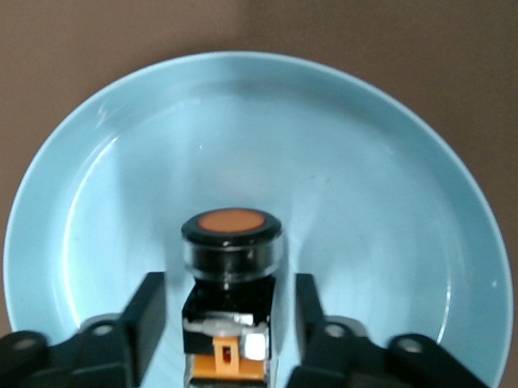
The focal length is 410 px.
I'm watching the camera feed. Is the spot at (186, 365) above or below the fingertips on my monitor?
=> below
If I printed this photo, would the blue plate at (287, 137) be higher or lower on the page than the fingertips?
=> higher
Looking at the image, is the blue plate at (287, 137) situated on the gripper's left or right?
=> right
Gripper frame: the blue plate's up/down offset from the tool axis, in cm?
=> 6.9 cm up
